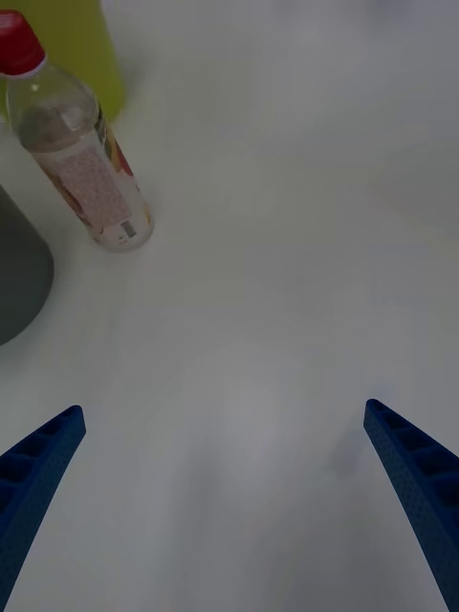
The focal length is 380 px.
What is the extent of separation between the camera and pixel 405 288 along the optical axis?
34.6 cm

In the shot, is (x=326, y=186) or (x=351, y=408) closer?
(x=351, y=408)

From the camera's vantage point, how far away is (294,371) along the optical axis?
32.7 cm

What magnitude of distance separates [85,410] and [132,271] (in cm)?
14.3

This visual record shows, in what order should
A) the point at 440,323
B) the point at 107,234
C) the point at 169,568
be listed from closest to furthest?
the point at 169,568
the point at 440,323
the point at 107,234

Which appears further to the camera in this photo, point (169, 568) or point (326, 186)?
point (326, 186)

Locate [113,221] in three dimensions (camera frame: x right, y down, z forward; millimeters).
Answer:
(-109, -82, 357)

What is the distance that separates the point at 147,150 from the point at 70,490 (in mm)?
372

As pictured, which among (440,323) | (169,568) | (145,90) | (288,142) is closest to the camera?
(169,568)

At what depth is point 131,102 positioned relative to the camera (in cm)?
49.1

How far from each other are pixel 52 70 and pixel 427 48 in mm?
458

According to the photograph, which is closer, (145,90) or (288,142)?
(288,142)

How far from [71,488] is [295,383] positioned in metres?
0.206

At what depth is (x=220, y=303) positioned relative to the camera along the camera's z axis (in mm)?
360

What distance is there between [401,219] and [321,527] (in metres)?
0.291

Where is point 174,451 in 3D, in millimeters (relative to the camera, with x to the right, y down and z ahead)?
(-45, 120, 311)

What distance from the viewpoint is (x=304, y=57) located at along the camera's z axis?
486 millimetres

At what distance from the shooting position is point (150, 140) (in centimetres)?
46.0

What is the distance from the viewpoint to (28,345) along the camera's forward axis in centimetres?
36.3

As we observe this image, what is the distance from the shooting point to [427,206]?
1.246 feet

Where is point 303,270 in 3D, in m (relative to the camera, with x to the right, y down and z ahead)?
(0.073, -0.037, 0.365)

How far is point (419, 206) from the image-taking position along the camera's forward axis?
0.381m

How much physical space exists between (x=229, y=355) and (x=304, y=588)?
0.597ft
